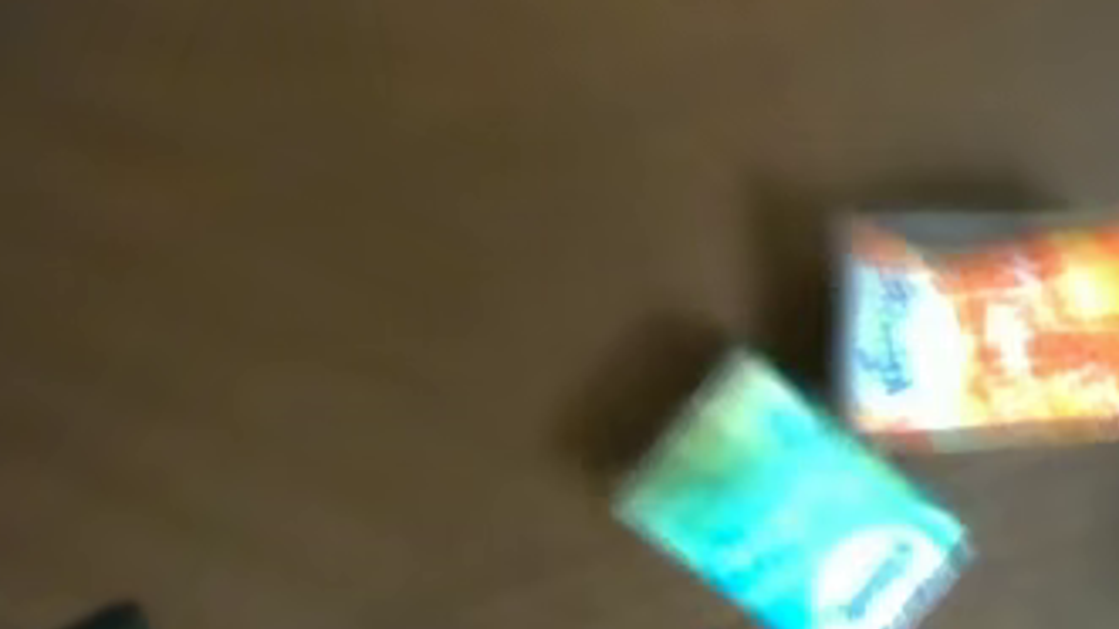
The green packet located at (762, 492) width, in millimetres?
approximately 50 mm
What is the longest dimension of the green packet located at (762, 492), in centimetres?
approximately 8.0 cm
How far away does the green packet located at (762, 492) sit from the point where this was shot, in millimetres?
approximately 275 mm
